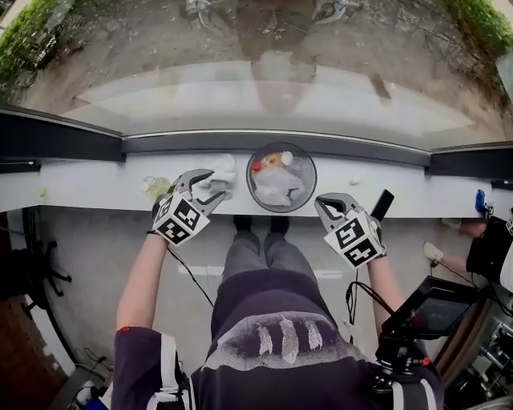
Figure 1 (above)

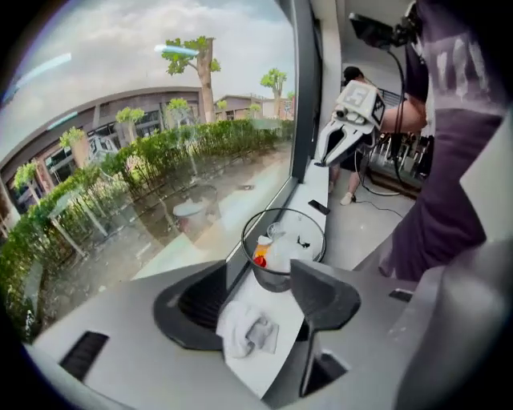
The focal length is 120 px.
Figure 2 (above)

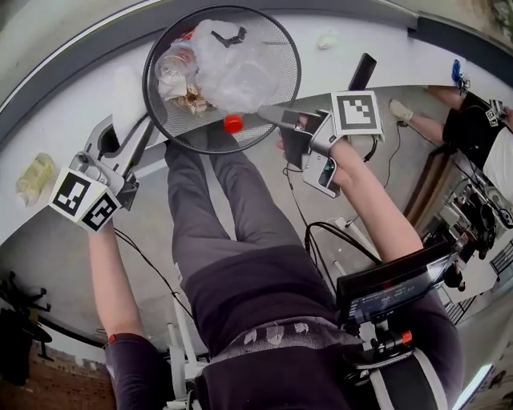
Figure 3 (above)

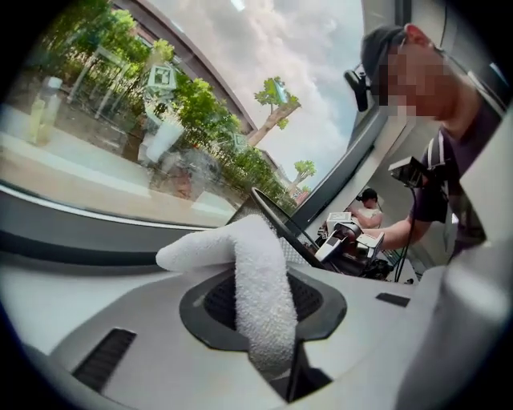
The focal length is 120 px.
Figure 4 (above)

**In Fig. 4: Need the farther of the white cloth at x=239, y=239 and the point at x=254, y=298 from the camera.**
white cloth at x=239, y=239

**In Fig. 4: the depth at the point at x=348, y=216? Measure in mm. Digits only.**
283

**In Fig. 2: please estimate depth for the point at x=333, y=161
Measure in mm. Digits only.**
226

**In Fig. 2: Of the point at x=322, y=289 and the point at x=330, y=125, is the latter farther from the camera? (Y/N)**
Y

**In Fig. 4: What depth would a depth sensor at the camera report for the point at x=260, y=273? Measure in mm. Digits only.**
74

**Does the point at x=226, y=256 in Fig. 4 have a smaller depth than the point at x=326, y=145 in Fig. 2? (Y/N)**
Y

